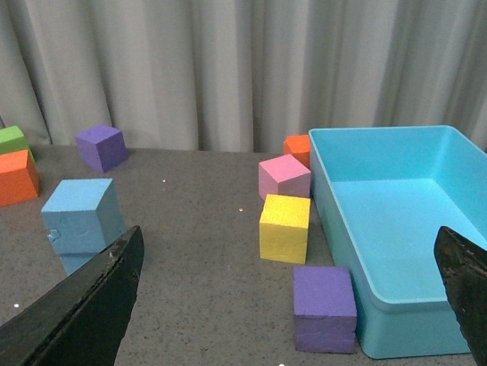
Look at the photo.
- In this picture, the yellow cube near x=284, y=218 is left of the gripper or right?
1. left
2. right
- 2. right
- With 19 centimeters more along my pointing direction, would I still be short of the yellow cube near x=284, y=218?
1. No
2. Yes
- 2. Yes
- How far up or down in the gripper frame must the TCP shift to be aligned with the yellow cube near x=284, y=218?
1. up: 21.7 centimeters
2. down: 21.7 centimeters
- 2. down: 21.7 centimeters
